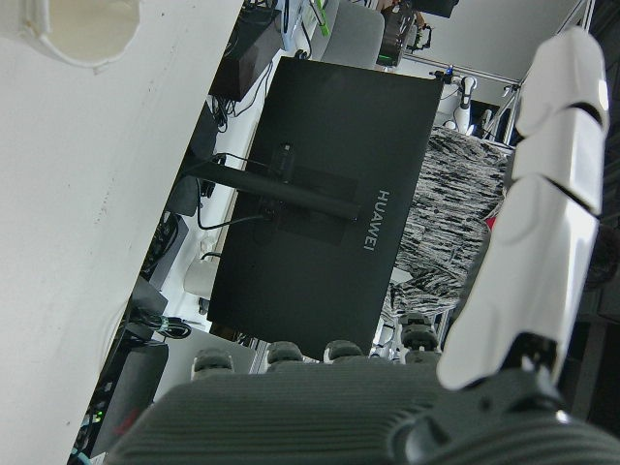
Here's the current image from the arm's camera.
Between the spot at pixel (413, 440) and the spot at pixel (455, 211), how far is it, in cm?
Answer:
132.7 centimeters
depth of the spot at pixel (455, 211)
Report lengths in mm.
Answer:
1341 millimeters
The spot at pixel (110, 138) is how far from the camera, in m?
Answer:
0.477 meters
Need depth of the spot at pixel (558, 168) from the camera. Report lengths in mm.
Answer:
88 millimeters
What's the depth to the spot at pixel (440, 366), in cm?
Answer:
9.3 centimeters
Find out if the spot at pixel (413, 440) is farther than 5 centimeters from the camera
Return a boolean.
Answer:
True
